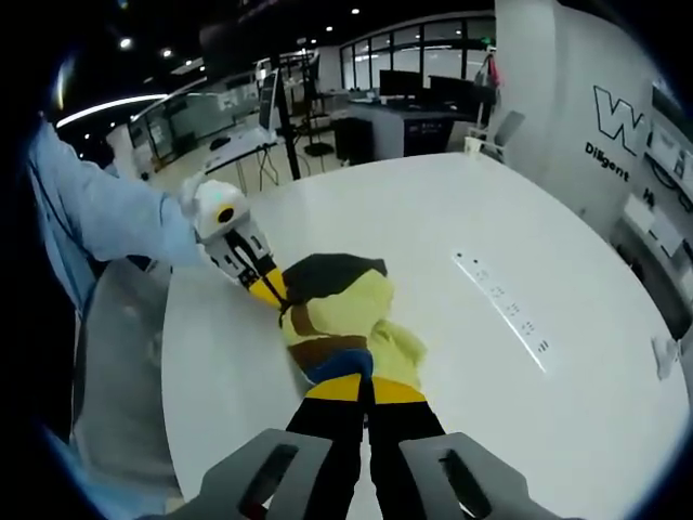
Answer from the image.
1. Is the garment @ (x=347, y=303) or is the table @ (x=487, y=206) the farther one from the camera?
the table
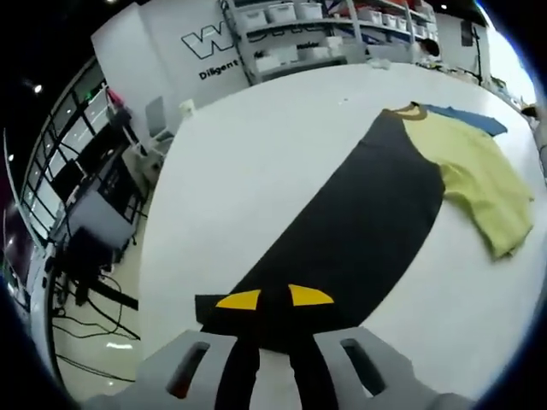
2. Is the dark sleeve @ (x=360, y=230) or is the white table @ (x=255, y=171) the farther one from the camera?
the white table
